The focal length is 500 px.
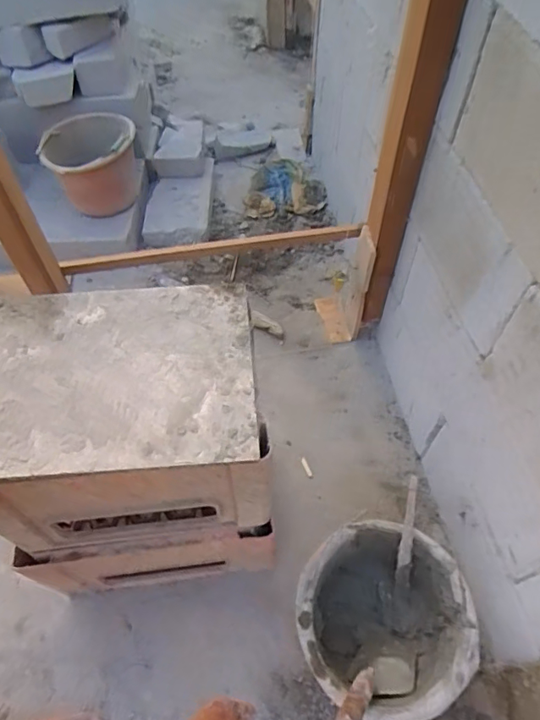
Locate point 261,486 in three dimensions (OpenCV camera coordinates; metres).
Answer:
(-0.012, 0.173, 0.686)

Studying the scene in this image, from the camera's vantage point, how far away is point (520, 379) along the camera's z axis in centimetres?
73.5

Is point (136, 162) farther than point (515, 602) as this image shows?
Yes

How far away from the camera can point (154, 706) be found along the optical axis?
921 millimetres

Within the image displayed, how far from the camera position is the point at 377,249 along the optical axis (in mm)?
1133

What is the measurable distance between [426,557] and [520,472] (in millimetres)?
247

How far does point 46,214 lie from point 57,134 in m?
0.246

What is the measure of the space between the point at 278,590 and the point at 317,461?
310mm

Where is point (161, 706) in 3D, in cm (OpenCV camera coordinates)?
(-20.3, 64.8, 92.3)

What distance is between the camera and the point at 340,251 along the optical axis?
1.562 metres

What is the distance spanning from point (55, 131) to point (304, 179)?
0.804 m

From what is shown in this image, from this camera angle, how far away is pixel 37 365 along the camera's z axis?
0.678 metres

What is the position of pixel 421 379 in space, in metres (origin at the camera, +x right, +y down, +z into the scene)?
(0.337, 0.044, 1.137)

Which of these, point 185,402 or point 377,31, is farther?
point 377,31

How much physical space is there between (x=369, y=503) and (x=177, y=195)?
1.134 meters

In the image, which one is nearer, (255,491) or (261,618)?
(255,491)

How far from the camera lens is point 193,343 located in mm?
702

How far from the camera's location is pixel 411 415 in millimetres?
1210

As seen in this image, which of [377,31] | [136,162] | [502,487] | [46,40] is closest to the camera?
[502,487]

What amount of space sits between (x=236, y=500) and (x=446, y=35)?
0.770m

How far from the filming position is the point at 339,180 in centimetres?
158.8

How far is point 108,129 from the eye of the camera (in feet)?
4.884

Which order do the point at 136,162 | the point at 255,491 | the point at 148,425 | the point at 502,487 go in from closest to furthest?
the point at 148,425
the point at 255,491
the point at 502,487
the point at 136,162
